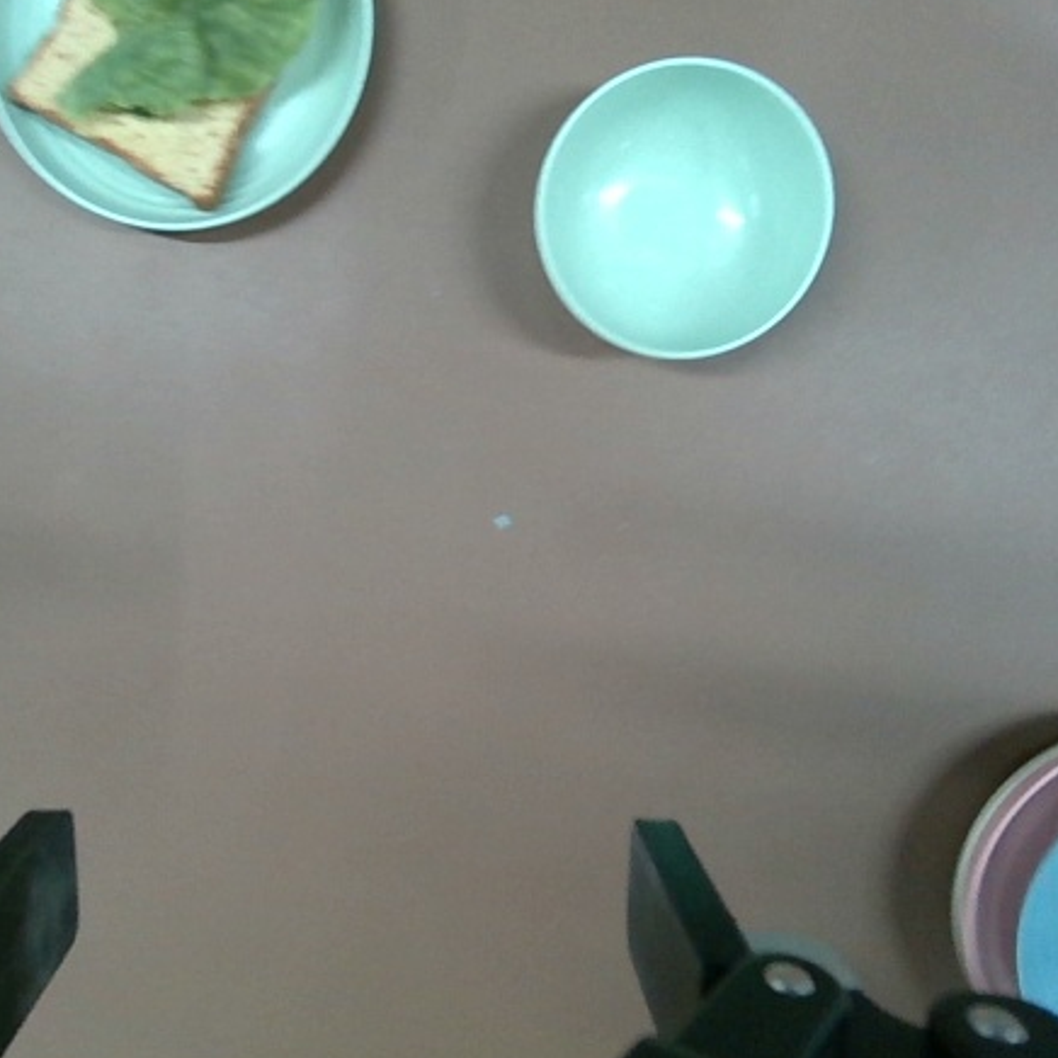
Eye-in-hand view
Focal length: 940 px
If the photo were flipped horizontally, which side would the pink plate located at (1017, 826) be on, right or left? left
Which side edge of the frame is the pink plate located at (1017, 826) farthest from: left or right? left
